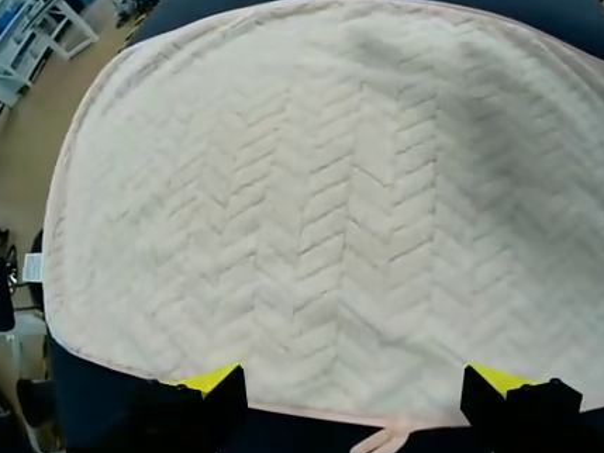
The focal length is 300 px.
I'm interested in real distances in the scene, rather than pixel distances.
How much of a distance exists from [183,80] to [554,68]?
13.22 inches

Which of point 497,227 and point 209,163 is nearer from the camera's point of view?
point 497,227

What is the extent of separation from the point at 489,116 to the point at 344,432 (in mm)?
232

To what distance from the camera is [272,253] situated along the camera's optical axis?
0.178m

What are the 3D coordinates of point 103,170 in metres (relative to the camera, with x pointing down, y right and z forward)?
(-0.056, -0.189, 0.233)

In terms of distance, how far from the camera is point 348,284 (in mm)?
164

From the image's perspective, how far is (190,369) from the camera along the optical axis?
0.565 feet

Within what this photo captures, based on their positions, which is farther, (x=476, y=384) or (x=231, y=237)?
(x=231, y=237)

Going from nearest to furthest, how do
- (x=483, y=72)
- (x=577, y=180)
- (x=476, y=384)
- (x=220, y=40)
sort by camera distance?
(x=476, y=384) → (x=577, y=180) → (x=483, y=72) → (x=220, y=40)

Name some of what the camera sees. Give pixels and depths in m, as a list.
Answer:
- towel (366, 189): 0.175 m

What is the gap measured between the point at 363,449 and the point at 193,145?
236 mm

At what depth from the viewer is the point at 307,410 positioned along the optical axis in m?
0.152

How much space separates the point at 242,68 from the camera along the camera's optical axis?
22.1 centimetres

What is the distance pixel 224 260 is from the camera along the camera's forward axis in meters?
0.184

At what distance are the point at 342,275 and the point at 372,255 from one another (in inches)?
0.80

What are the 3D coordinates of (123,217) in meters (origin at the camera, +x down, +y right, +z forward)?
(-0.011, -0.147, 0.213)

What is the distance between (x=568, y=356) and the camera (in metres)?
0.121

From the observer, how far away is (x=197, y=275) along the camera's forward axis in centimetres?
18.6
